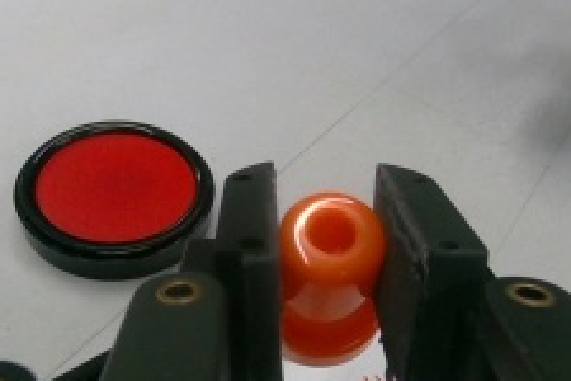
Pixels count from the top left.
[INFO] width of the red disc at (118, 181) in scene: 55 mm.
